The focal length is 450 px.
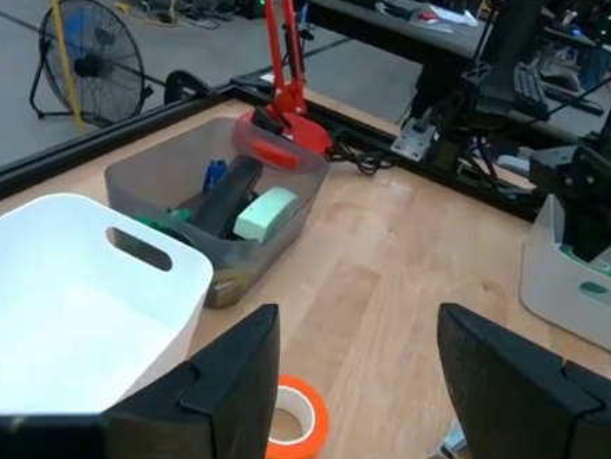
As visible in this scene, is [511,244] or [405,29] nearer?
[511,244]

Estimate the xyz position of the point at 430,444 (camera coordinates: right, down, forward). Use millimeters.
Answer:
(93, 160, 326)

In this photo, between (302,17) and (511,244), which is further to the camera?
(302,17)

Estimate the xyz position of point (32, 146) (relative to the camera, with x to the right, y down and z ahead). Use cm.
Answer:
(-124.1, -37.7, 206.3)

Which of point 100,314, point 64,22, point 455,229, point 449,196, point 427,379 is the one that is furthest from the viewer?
point 64,22

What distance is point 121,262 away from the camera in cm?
33.8

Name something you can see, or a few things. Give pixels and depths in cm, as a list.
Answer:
- dark stapler (222, 194): 43.1 cm

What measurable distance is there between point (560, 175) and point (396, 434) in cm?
29.3

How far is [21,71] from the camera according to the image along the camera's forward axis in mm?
2640

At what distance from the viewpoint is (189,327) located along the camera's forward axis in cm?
29.7

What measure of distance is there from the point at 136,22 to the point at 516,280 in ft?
13.72

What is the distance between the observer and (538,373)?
0.07 m

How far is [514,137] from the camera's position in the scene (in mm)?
929

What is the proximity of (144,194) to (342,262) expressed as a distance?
0.21 meters

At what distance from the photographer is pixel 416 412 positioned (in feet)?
1.14

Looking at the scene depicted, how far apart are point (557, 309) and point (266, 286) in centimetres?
31.0

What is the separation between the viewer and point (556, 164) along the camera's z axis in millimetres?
434

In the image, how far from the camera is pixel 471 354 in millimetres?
85
